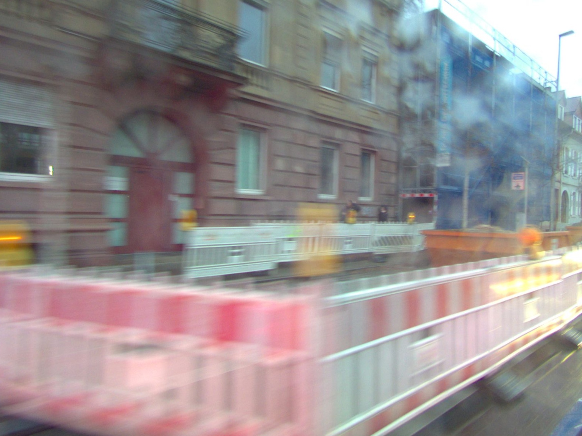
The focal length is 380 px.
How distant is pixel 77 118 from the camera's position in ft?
25.3

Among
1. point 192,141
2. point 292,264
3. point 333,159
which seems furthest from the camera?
point 333,159

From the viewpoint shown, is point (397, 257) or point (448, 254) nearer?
point (448, 254)

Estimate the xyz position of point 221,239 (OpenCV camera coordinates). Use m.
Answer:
(-1.32, 0.40, 7.19)

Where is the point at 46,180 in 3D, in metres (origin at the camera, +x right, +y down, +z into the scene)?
(-4.97, -0.73, 7.62)

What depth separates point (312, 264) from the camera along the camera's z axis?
31.3ft

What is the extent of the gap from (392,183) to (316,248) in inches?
268

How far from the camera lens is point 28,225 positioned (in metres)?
7.22

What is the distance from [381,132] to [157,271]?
1018 centimetres

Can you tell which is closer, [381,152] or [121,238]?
[121,238]

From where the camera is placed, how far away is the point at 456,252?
714 centimetres

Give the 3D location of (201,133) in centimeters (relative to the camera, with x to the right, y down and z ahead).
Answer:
(-230, -211, 971)

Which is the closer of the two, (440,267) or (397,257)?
(440,267)

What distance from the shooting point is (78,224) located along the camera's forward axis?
776 centimetres

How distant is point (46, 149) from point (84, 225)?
169cm

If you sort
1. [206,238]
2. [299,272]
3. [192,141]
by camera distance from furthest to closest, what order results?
[192,141], [299,272], [206,238]

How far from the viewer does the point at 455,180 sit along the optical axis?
62.0ft

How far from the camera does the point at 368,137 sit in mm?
14148

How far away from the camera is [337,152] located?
13456 millimetres

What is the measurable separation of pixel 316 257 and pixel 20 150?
993cm

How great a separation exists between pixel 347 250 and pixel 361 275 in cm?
94

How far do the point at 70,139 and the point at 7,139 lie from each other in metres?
5.91

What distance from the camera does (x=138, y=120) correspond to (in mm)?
9299
